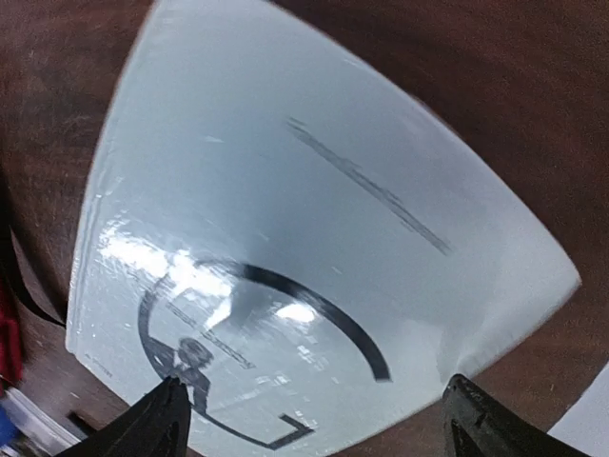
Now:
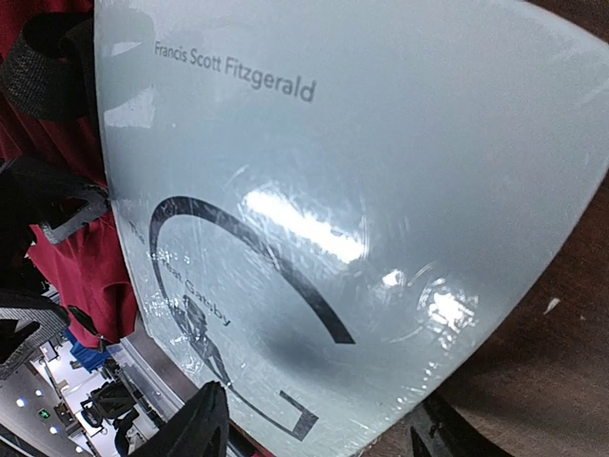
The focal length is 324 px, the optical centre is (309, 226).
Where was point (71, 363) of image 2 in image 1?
out of view
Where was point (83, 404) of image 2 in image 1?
out of view
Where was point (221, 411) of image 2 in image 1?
on the gripper
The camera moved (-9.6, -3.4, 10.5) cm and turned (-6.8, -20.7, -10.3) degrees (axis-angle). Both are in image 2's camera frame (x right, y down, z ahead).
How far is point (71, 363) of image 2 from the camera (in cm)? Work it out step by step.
In image 1: out of view, so can't triangulate
Estimated depth ≈ 172.1 cm
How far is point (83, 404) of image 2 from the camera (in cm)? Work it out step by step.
In image 1: out of view, so can't triangulate
Estimated depth ≈ 140.4 cm
